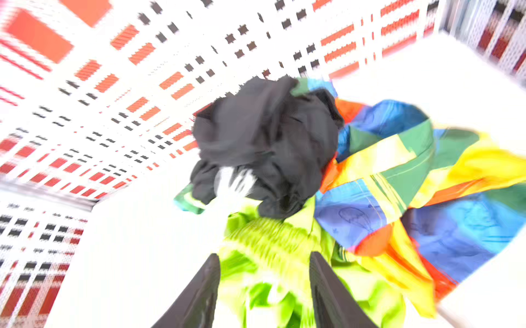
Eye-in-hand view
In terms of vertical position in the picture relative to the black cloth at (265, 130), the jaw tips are further down.
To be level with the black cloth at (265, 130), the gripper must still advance 3.5 in.
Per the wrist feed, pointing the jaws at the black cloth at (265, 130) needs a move up.
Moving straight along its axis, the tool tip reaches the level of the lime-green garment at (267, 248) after 2.0 in.
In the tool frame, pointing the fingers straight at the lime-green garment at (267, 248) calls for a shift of 0.1 in to the right and 2.1 in down.
